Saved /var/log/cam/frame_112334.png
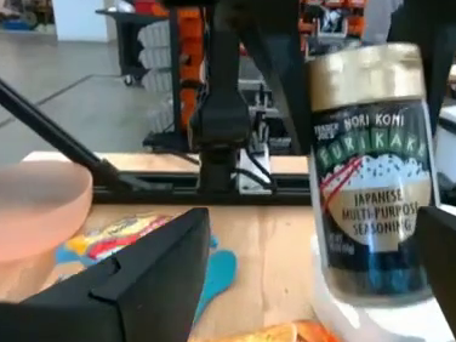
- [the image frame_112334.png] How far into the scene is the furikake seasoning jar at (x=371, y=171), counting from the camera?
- It's roughly 165 mm from the lens.
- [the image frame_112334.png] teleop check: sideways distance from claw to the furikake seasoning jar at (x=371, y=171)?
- 31 mm right, approximately.
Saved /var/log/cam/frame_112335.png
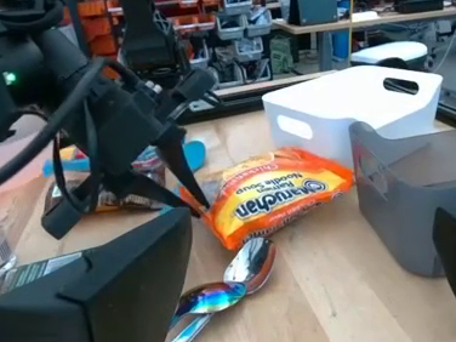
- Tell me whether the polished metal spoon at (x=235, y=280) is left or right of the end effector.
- It's left for the polished metal spoon at (x=235, y=280).
